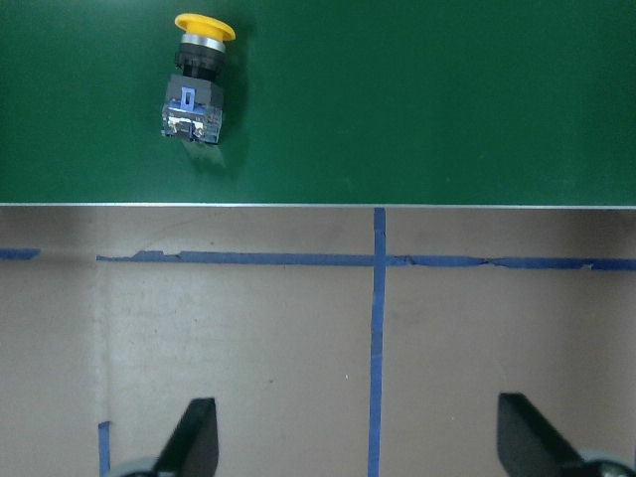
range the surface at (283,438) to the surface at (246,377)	6.6 cm
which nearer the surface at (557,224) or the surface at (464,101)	the surface at (464,101)
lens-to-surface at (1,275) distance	41.4 cm
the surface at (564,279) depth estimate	40.0 cm
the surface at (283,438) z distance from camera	42.0 cm
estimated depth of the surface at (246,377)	41.6 cm
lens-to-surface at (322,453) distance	42.0 cm
